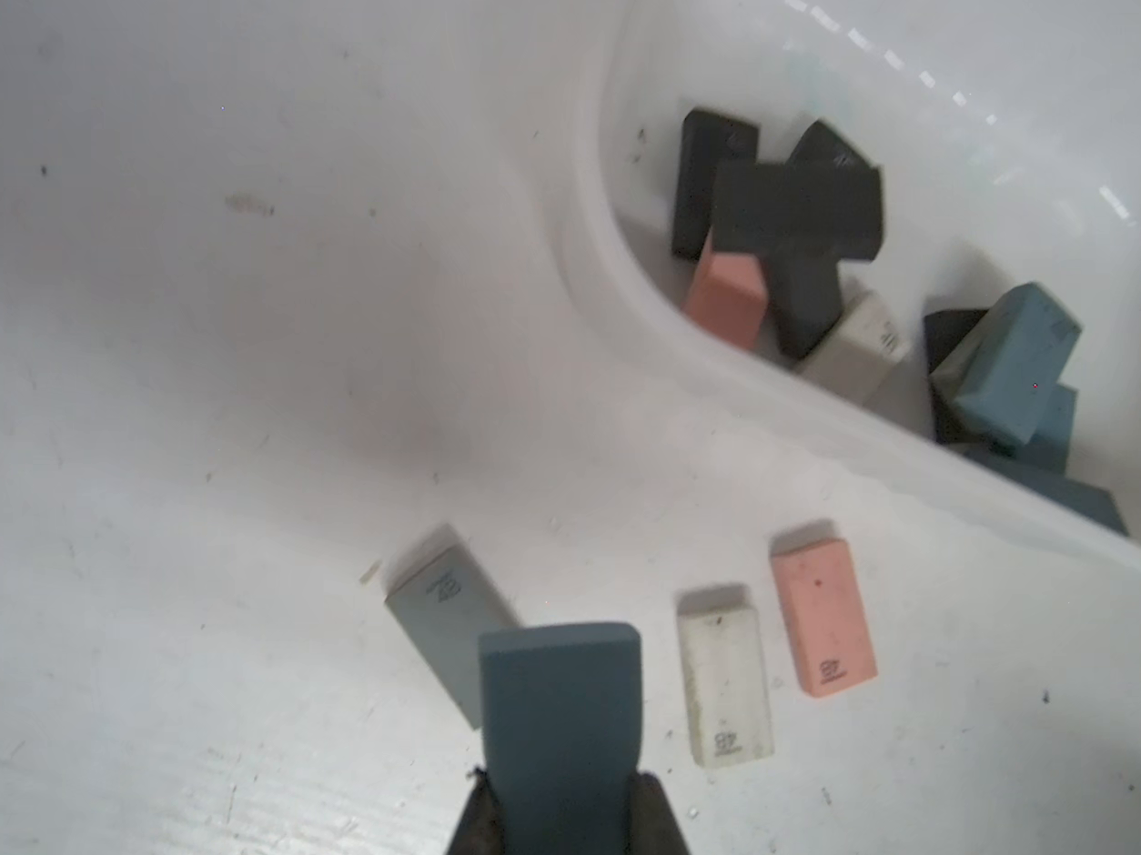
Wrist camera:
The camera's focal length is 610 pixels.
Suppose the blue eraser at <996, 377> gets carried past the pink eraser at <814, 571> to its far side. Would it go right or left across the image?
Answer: Left
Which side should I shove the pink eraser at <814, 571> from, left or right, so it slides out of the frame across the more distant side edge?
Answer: Right
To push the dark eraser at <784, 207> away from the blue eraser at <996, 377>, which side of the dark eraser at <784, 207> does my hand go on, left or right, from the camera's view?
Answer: Right
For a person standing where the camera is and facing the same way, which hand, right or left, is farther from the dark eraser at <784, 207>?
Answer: Left
